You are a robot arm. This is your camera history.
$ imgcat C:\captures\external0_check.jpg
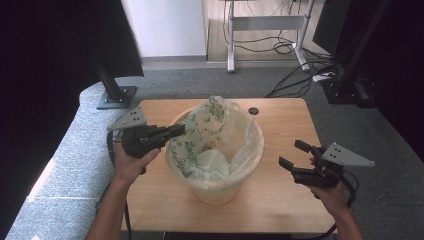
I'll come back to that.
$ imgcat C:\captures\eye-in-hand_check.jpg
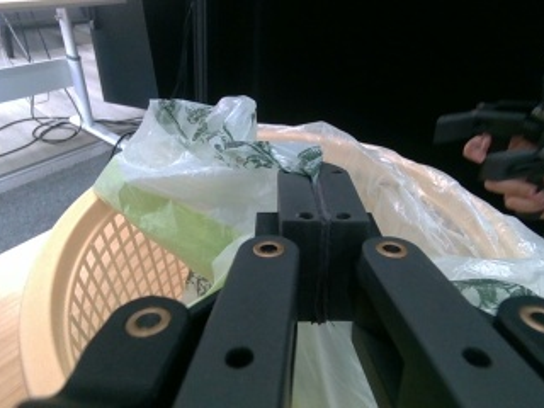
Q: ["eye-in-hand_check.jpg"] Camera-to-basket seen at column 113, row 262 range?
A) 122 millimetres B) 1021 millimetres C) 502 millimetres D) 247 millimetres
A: D
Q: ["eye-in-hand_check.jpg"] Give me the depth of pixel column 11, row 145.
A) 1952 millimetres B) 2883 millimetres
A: A
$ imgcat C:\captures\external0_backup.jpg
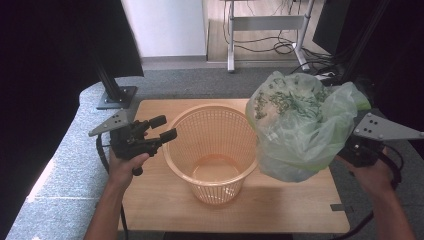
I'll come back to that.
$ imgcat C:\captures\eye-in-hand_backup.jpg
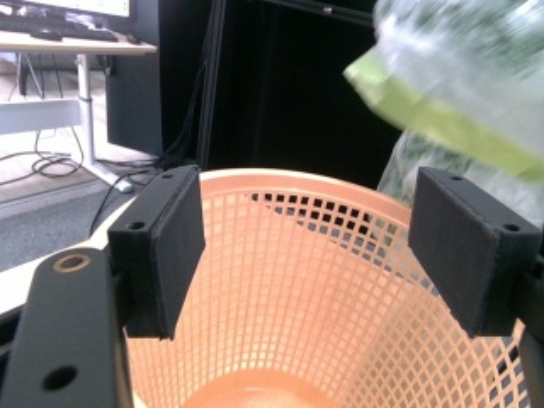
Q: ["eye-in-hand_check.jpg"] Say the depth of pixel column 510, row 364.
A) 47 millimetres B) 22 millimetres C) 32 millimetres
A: A
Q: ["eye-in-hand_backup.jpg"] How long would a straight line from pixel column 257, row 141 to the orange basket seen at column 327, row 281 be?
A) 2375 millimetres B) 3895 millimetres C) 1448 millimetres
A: C
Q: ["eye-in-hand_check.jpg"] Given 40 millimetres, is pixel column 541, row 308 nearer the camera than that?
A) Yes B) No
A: B
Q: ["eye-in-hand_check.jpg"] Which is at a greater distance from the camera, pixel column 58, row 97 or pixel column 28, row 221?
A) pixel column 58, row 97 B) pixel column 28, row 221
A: A
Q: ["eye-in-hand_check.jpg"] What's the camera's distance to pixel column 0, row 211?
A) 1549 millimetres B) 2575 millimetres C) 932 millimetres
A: A
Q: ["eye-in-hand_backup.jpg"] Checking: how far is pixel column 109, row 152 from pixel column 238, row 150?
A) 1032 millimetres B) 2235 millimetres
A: A
